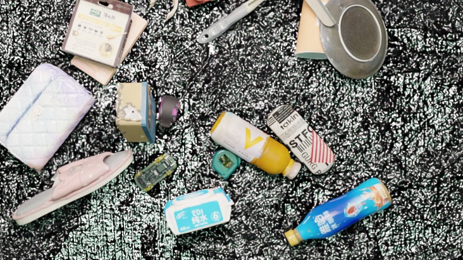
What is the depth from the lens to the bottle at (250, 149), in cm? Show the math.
Opposite edges: (214, 122), (298, 172)
Real size parallel to the image plane ≈ 19.6 cm
Apparent size = sqrt((298 - 214)^2 + (172 - 122)^2) = 98 px
Focal length ≈ 580 px
Depth = focal length * real size / apparent size = 580 * 19.6 / 98 = 116.0 cm
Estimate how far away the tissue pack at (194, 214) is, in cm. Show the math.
Opposite edges: (165, 220), (232, 201)
Real size parallel to the image plane ≈ 13.8 cm
Apparent size = sqrt((232 - 165)^2 + (220 - 201)^2) = 70 px
Depth = focal length * real size / apparent size = 580 * 13.8 / 70 = 114.3 cm
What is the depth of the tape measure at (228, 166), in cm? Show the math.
Opposite edges: (234, 153), (217, 173)
Real size parallel to the image plane ≈ 5.4 cm
Apparent size = sqrt((234 - 217)^2 + (173 - 153)^2) = 26 px
Depth = focal length * real size / apparent size = 580 * 5.4 / 26 = 120.5 cm
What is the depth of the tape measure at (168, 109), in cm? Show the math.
Opposite edges: (171, 95), (165, 127)
Real size parallel to the image plane ≈ 6.6 cm
Apparent size = sqrt((171 - 165)^2 + (127 - 95)^2) = 33 px
Depth = focal length * real size / apparent size = 580 * 6.6 / 33 = 116.0 cm
